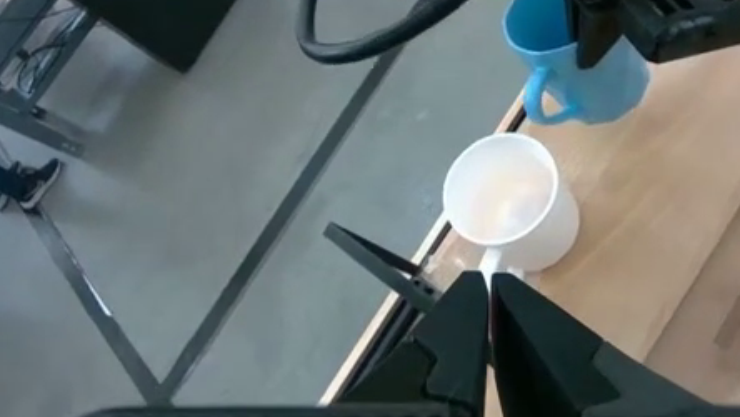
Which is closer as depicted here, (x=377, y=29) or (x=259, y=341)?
(x=259, y=341)

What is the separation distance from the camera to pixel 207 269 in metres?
2.04

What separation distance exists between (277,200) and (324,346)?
23.01 inches

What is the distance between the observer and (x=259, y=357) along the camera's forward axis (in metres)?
1.74

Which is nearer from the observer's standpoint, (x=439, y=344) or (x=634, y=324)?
(x=439, y=344)

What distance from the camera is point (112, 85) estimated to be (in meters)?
2.95

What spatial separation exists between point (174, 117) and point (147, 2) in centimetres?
48.9

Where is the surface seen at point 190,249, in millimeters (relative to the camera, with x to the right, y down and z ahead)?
(-665, 154, 2134)

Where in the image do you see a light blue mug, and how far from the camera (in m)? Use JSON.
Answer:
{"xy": [610, 89], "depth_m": 0.362}

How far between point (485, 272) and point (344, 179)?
57.49 inches

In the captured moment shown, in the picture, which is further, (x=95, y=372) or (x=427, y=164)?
(x=95, y=372)

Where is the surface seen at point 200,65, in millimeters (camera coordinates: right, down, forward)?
(-765, -655, 2576)

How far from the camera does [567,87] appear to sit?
36.2cm

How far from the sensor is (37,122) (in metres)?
2.86

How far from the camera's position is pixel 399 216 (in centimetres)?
162.0

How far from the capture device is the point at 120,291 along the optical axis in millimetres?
2271

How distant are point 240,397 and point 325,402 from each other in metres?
1.28

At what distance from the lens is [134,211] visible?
2.44 meters
